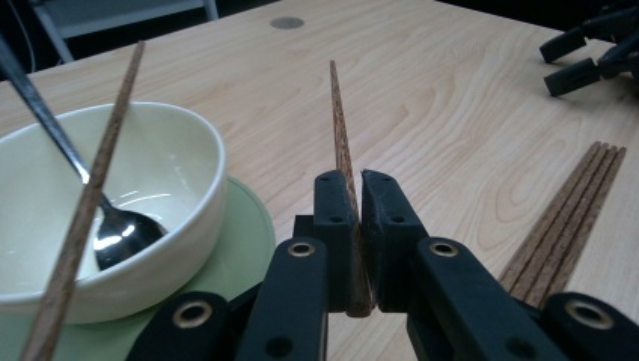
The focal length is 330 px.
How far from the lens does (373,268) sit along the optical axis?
8.5cm

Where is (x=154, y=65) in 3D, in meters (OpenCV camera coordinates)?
(-0.191, -0.134, 0.377)

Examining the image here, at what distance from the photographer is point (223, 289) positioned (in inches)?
7.04

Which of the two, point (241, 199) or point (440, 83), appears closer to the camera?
point (241, 199)

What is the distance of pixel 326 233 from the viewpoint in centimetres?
8.0

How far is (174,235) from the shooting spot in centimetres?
12.3

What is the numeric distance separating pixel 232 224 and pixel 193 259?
0.06 metres

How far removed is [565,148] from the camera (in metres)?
0.28

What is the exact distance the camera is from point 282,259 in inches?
2.72

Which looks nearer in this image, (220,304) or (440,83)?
(220,304)

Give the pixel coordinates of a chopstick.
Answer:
[341, 128]

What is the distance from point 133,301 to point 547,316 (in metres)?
0.14

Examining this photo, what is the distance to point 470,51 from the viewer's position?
0.41 meters

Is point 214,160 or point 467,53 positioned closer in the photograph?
point 214,160

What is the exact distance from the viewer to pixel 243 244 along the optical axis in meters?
0.20

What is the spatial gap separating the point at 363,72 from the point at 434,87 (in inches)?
3.11

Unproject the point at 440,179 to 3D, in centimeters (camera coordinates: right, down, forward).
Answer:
(9.1, -0.1, 24.7)

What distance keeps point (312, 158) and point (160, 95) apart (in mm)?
182
